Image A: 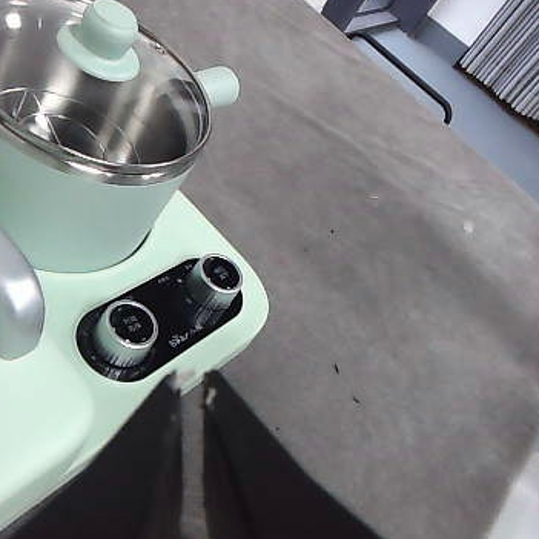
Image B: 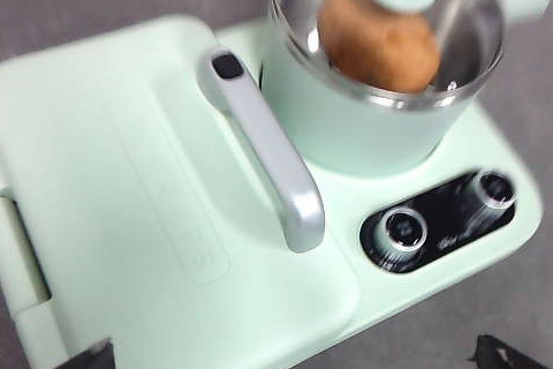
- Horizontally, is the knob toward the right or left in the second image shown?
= right
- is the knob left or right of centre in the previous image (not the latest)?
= left
